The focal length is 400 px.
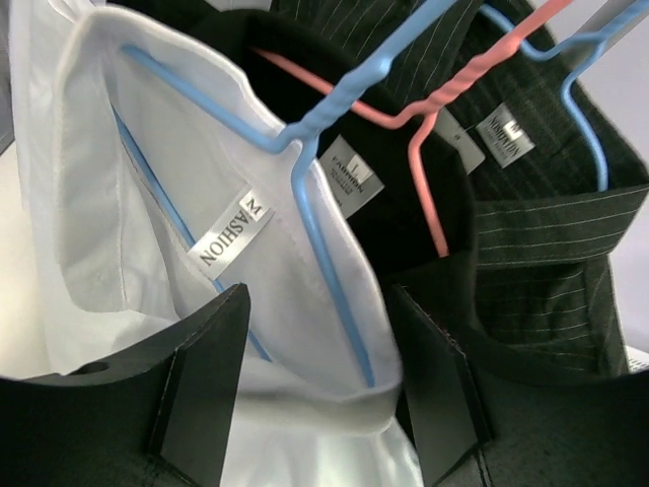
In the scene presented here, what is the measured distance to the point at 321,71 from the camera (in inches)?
6.65

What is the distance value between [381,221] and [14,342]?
44.3cm

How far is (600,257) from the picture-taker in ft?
0.716

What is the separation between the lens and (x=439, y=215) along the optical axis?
154 mm

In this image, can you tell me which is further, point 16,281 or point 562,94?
point 16,281

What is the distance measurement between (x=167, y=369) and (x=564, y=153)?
0.762 ft

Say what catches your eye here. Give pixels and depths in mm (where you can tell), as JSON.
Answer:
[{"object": "pink-red hanger", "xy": [425, 187]}, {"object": "light blue hanger", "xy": [314, 223]}, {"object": "plain black shirt", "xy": [406, 223], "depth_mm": 175}]

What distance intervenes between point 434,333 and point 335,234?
43 mm

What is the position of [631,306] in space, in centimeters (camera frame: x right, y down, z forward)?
(51.7, 10.1, 66.3)

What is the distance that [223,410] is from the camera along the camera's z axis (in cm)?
11.0

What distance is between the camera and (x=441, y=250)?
0.494 ft

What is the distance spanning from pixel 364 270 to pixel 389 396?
0.047m

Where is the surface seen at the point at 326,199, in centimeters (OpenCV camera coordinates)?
(0.0, -1.4, 11.9)

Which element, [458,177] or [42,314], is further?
[42,314]

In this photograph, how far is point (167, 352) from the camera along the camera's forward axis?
3.33 inches

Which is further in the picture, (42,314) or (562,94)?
(42,314)

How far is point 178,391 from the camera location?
0.077 metres

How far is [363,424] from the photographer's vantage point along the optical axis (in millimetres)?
145
